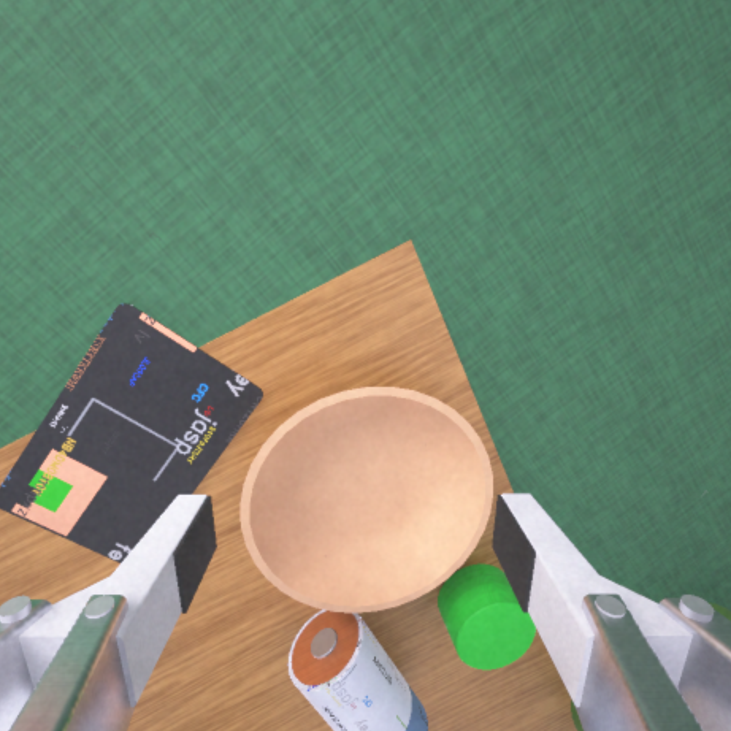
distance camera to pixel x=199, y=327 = 13.7 cm
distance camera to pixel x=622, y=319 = 16.5 cm
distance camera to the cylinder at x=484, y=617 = 16.1 cm
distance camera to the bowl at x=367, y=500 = 16.0 cm
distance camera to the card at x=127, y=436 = 14.0 cm
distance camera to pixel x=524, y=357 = 16.2 cm
